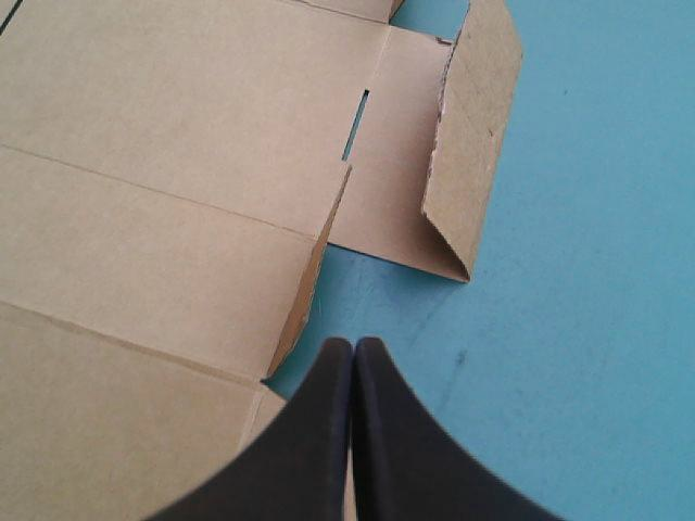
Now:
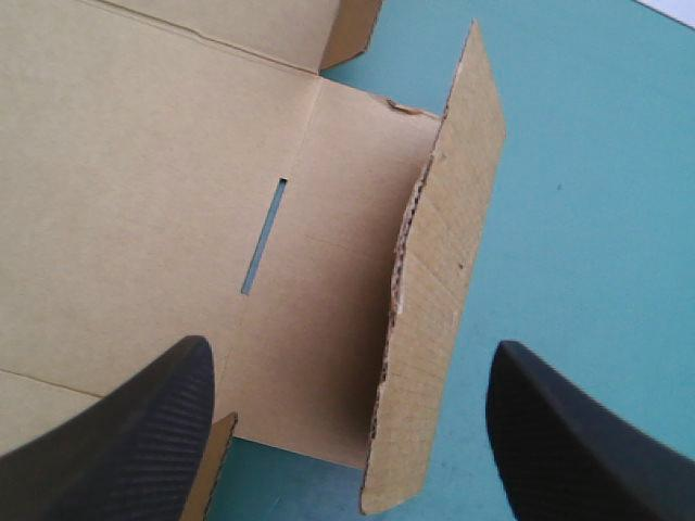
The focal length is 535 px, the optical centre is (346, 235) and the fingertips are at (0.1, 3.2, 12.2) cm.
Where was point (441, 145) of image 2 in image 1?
[467, 28]
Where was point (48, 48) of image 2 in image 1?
[216, 17]
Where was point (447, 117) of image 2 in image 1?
[470, 11]
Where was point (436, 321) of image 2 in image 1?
[471, 152]
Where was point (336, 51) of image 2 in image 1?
[399, 5]
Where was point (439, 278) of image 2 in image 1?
[472, 124]
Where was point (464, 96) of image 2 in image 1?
[481, 1]
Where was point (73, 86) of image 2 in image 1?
[231, 39]
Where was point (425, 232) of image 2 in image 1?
[459, 80]
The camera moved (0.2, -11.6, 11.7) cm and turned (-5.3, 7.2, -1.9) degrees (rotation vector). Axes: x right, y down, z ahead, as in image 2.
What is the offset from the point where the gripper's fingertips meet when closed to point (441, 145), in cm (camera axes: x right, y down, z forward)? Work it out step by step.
Same point in image 1: (467, 28)
Lens distortion: small
Without the rotation = (467, 28) rotated by (5.3, -7.2, 1.9) degrees = (409, -23)
Parallax in y = -23 - 145 = -168 px
Pixels from centre = -23 - 235 = -258 px
Depth = (focal length * move down - pixels from centre * move ahead) / parallax = (535 * (-11.6) - (-258) * 11.7) / (-168) = (-6206 - (-3018.6)) / (-168) = -3187.4 / (-168) = 19.0 cm
Right of the camera = (x - centre x) * depth / focal length = (441 - 346) * 19.0 / 535 = 3.4 cm
Down from the camera = (y - centre y) * depth / focal length = (145 - 235) * 19.0 / 535 = -3.2 cm
Offset = (right, down, depth) - fingertips = (3.4, -3.2, 19.0) - (0.1, 3.2, 12.2) = (3.3, -6.4, 6.8) cm
Between the fingers? no
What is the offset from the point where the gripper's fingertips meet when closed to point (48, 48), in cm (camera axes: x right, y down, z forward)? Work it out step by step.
Same point in image 1: (216, 17)
Lens distortion: small
Without the rotation = (216, 17) rotated by (5.3, -7.2, 1.9) degrees = (143, -59)
Parallax in y = -59 - 48 = -107 px
Pixels from centre = -59 - 235 = -294 px
Depth = (focal length * move down - pixels from centre * move ahead) / parallax = (535 * (-11.6) - (-294) * 11.7) / (-107) = (-6206 - (-3439.8)) / (-107) = -2766.2 / (-107) = 25.9 cm
Right of the camera: about -14.2 cm
Down from the camera: about -9.0 cm
Offset = (right, down, depth) - fingertips = (-14.2, -9.0, 25.9) - (0.1, 3.2, 12.2) = (-14.3, -12.2, 13.7) cm
Between the fingers? no
